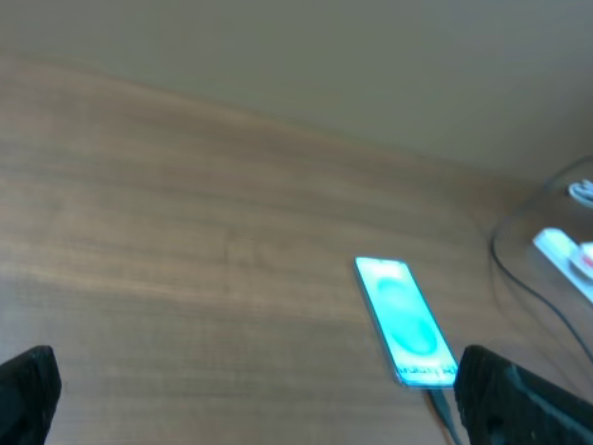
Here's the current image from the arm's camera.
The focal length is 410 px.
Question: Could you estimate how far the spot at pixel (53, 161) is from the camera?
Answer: That's 0.410 meters.

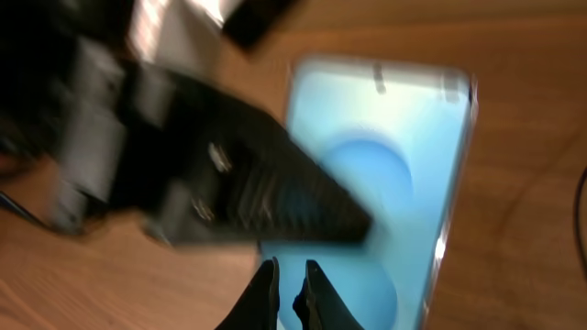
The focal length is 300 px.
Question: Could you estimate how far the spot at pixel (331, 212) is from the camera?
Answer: That's 0.110 meters.

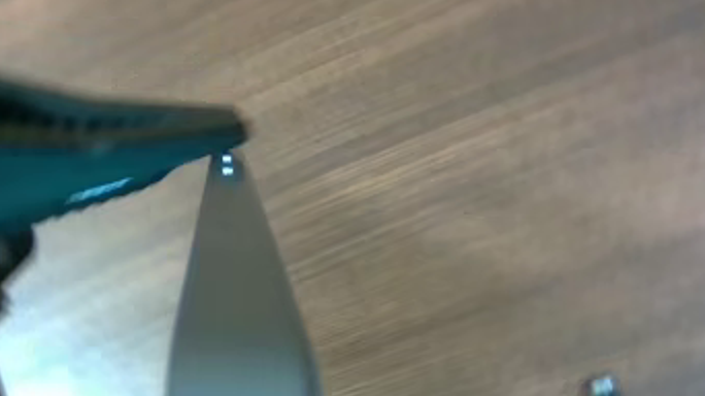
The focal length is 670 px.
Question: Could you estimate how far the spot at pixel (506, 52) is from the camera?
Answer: That's 0.392 meters.

